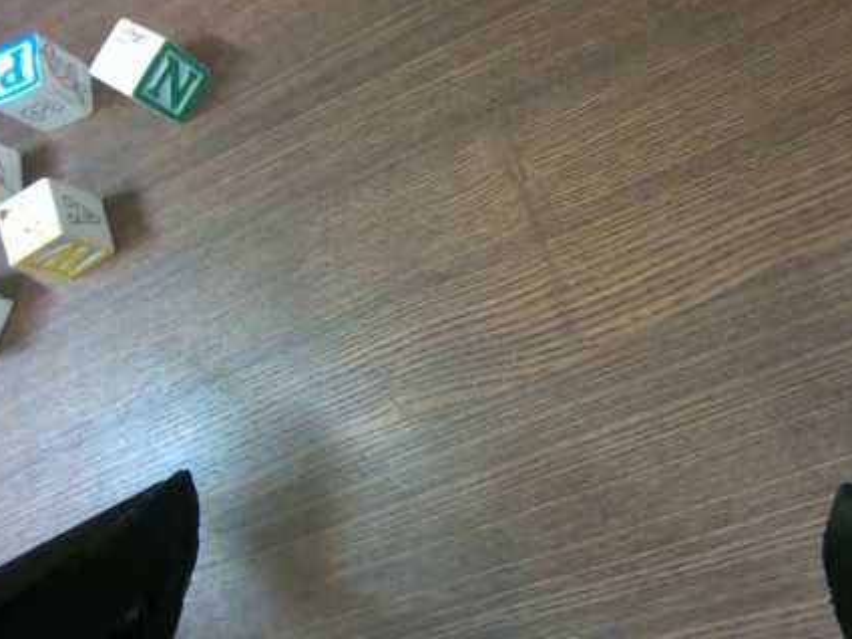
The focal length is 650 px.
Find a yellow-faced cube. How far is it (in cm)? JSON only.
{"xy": [57, 236], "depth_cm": 27.6}
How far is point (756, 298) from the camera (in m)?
0.228
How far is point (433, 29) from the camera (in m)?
0.285
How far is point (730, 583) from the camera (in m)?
0.212
